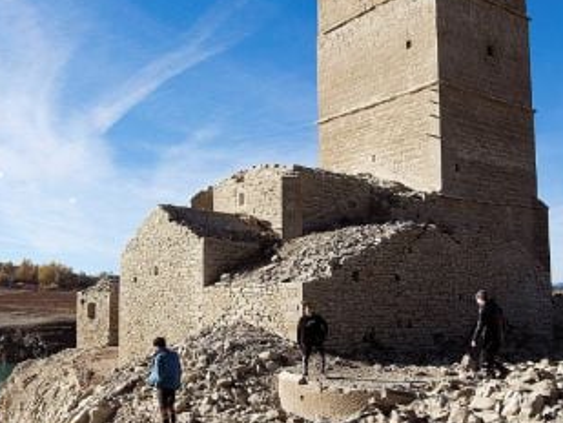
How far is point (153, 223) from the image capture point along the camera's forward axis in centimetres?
1593

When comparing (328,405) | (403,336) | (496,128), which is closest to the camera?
(328,405)

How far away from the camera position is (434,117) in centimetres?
1951

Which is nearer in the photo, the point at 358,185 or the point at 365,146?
the point at 358,185

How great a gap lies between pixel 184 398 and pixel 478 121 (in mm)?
14131

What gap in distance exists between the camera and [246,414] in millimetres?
9095

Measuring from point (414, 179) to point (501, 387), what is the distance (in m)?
12.7

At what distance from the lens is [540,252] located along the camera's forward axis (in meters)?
22.0

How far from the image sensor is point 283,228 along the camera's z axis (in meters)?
15.9

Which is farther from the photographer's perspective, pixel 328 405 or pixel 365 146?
pixel 365 146

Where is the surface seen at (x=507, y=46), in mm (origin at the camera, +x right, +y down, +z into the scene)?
(6903, -5044, 21827)

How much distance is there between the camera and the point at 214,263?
14.5m

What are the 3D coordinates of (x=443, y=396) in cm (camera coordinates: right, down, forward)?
(185, 215, 777)

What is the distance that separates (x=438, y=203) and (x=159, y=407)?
12.3 meters

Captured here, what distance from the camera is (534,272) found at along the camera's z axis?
16.9m

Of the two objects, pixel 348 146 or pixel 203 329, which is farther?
pixel 348 146

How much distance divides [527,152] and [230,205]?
10.2m

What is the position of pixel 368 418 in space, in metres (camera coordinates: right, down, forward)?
(0.93, 2.25, 7.18)

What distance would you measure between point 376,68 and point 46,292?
178ft

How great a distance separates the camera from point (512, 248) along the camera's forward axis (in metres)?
16.3

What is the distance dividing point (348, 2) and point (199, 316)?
1260cm

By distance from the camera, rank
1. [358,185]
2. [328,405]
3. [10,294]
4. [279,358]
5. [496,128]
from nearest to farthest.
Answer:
[328,405] → [279,358] → [358,185] → [496,128] → [10,294]

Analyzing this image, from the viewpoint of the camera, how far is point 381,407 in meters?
7.84
